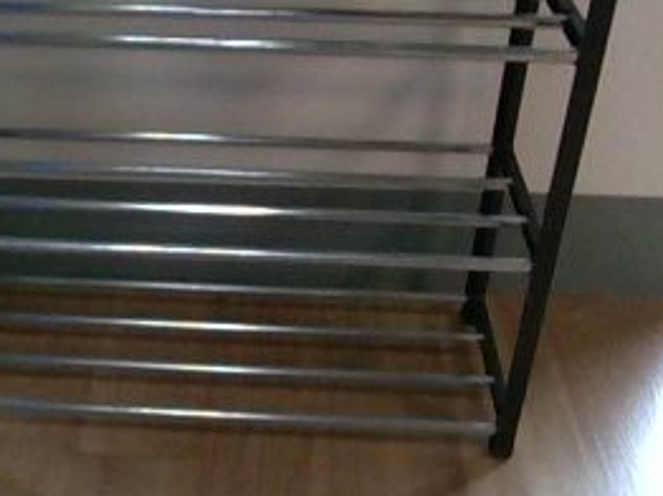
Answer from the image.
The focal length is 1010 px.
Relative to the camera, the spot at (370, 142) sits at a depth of 36.7 in.
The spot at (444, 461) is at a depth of 32.2 in.
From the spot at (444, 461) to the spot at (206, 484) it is 7.5 in.
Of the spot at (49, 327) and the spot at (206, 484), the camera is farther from the spot at (49, 327).
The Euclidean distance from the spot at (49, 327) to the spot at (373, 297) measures 12.0 in.
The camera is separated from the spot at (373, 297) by 37.9 in.
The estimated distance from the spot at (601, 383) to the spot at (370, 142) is 11.6 in.
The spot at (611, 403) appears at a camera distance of 35.2 in.
